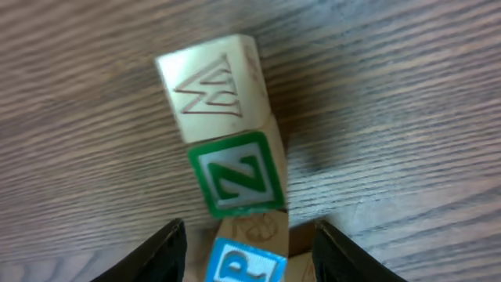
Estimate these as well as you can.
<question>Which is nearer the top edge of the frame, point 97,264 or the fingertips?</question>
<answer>the fingertips</answer>
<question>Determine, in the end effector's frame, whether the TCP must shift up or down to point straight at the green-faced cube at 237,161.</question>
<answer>up</answer>
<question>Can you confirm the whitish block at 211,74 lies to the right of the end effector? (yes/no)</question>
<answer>no</answer>
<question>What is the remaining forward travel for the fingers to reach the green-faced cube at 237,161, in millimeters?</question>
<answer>6 millimeters</answer>
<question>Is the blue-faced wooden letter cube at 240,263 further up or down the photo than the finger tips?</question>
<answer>down</answer>
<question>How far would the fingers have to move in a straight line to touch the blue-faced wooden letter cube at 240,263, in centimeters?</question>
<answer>1.8 centimeters</answer>
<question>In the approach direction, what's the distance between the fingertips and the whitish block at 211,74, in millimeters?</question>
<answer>11 millimeters</answer>
